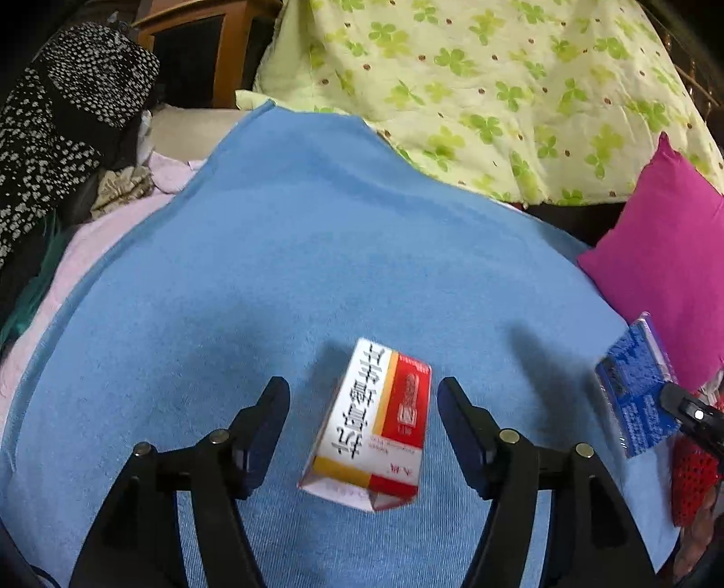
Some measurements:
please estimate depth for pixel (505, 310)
261 mm

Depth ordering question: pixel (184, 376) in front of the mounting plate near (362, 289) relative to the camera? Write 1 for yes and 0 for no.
No mounting plate in view, so I can't say.

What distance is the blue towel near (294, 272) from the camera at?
240 mm

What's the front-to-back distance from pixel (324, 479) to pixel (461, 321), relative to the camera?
143 mm

